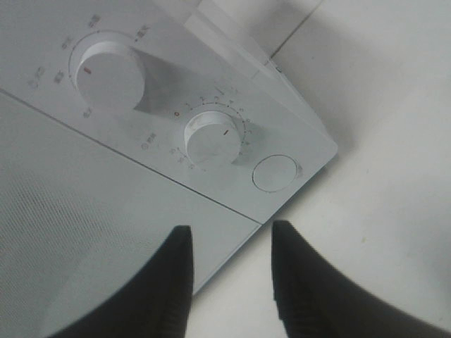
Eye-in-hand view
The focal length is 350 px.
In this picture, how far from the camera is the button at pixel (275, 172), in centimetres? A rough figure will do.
~27 centimetres
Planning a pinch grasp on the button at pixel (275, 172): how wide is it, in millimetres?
~34 millimetres
